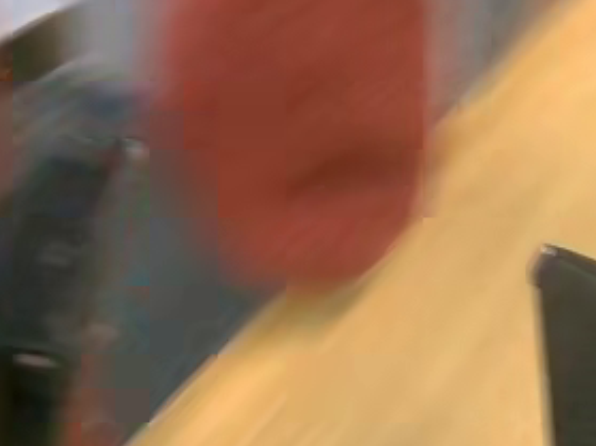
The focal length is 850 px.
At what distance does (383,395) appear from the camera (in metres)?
0.262

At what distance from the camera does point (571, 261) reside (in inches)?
3.94

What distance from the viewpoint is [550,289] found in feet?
0.337

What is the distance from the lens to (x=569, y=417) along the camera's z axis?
93 millimetres

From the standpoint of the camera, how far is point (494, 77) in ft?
1.104

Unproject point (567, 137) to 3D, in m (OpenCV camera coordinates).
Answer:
(0.100, -0.032, 0.313)

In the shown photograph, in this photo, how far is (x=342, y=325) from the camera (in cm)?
27.8

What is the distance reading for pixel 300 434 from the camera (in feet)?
0.853

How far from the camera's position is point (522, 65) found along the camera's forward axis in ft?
1.110

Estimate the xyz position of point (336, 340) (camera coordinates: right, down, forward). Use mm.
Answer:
(12, 38, 275)

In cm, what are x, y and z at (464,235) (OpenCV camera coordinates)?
(5.7, 0.4, 29.2)

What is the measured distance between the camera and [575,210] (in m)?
0.292
